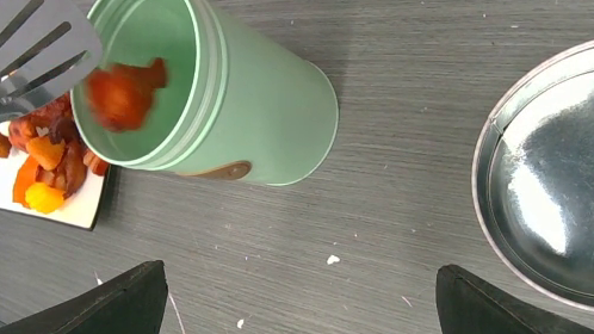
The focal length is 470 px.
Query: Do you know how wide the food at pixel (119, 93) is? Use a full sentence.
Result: The food at pixel (119, 93) is roughly 34 millimeters across.
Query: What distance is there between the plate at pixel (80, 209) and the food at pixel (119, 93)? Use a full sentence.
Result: The 3D distance between the plate at pixel (80, 209) and the food at pixel (119, 93) comes to 284 millimeters.
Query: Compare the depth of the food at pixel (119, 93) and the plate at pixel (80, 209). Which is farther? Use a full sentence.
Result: Between the food at pixel (119, 93) and the plate at pixel (80, 209), the object deeper in the scene is the plate.
